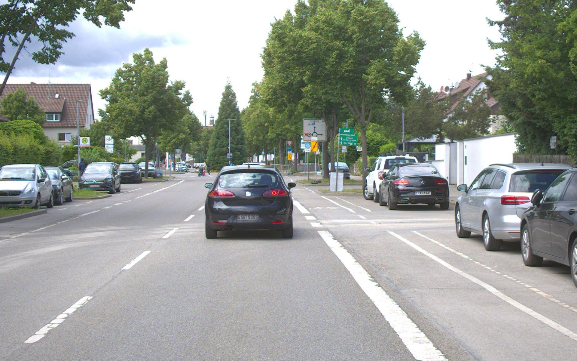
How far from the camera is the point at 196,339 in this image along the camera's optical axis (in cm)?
891

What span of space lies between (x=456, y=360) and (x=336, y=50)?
37.3 metres

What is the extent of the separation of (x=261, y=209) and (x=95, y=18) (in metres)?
12.1

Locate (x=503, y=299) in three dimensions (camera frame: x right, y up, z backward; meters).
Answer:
(2.42, -1.36, -11.51)

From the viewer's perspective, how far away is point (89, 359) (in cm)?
803

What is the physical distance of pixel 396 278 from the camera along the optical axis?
44.8 feet

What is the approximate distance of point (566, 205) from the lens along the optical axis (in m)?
13.4

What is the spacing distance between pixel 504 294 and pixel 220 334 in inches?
166

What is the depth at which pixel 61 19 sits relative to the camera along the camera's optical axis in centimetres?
3143

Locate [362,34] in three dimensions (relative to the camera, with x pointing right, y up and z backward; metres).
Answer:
(3.34, 6.19, -45.16)

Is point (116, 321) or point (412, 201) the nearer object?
point (116, 321)

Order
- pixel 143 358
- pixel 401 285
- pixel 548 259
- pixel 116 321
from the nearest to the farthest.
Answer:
pixel 143 358
pixel 116 321
pixel 401 285
pixel 548 259

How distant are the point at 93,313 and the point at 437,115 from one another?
174 ft

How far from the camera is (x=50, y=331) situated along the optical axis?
9.37 metres

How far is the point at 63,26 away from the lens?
31.1 metres

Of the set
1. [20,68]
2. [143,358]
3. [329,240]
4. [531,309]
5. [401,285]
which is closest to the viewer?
[143,358]

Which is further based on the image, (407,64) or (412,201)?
(407,64)

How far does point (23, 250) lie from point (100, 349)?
403 inches

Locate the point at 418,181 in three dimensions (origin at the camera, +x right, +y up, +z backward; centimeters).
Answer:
(386, -14, -3016)

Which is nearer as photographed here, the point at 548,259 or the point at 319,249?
the point at 548,259

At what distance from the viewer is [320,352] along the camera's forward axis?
8.32 metres

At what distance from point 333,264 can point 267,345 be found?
685 cm

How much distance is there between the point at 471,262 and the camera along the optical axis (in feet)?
51.7
